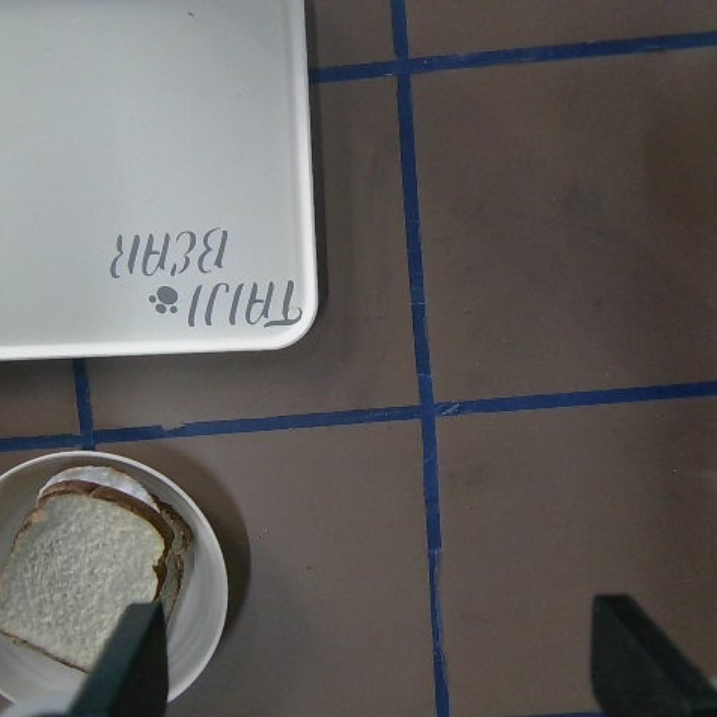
In the image, should the bread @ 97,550 move up or down to reach the plate @ 12,669?
down
Quick one: the bread narrower than 20 centimetres? (yes/no)
Yes
Should the plate @ 12,669 be moved right or left so that it lands in the horizontal middle of the photo?
right
left or right: which way should the bread move to be centred horizontally in the shot?
right
